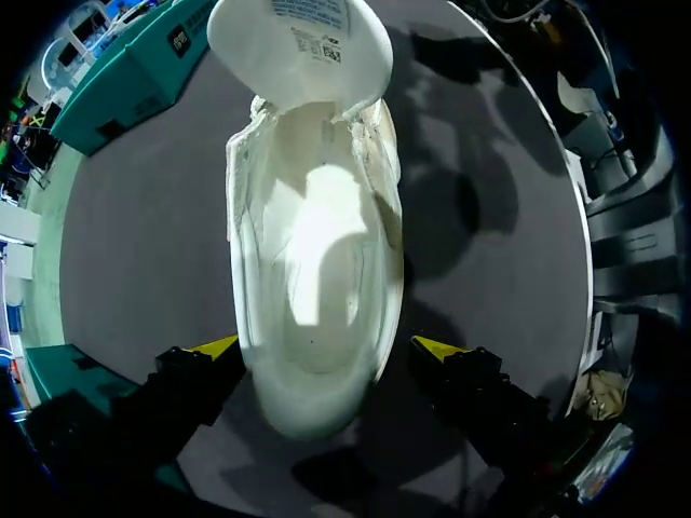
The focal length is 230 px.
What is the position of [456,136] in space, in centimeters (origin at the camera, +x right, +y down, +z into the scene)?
(12.9, -13.3, 20.0)

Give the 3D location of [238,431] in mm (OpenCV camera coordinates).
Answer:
(-103, 179, 169)

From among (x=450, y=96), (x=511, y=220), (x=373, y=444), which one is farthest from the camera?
(x=450, y=96)

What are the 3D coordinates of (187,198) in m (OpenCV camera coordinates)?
(-0.158, -0.063, 0.197)

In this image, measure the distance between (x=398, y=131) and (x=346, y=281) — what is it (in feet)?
0.521

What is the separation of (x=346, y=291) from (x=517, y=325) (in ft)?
0.610

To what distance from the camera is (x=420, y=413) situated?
16.9 centimetres

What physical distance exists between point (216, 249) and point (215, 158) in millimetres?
101

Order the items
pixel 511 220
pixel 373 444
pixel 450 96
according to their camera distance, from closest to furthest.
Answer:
pixel 373 444, pixel 511 220, pixel 450 96

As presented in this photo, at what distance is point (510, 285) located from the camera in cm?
18.1

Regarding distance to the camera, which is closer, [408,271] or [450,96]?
[408,271]

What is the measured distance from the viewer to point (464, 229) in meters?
0.188

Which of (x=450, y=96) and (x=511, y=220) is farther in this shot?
(x=450, y=96)

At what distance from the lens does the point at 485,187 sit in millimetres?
192

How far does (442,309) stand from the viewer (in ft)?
0.590

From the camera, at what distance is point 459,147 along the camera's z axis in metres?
0.198

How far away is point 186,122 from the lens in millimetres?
210

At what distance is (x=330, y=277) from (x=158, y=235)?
0.646 ft

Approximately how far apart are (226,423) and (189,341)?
0.095 meters

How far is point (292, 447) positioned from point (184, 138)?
0.369 meters

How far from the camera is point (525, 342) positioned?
0.567 feet

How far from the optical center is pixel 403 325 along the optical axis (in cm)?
17.9

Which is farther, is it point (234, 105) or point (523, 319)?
point (234, 105)
